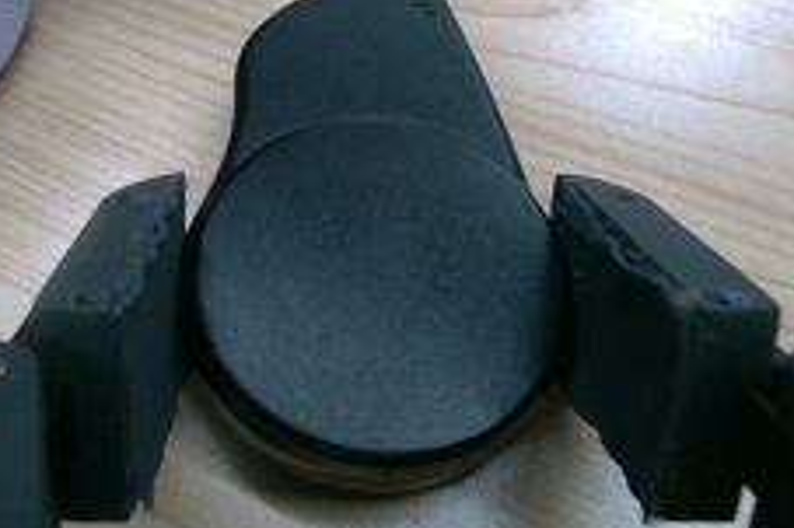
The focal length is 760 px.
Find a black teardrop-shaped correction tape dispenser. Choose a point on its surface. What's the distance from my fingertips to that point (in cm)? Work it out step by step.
Where the fingertips would meet: at (366, 232), depth ≈ 11.2 cm
Black teardrop-shaped correction tape dispenser: at (376, 281), depth ≈ 8.2 cm
Ahead = object depth - fingertip depth = 8.2 - 11.2 = -3.0 cm
Right of the fingertips ≈ -0.1 cm
Down from the fingertips ≈ 0.4 cm
Distance = sqrt(ahead^2 + right^2 + down^2) = sqrt((-3.0)^2 + (-0.1)^2 + 0.4^2) = 3.0 cm
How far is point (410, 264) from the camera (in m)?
0.083
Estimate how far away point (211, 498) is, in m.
0.097
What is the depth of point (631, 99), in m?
0.131
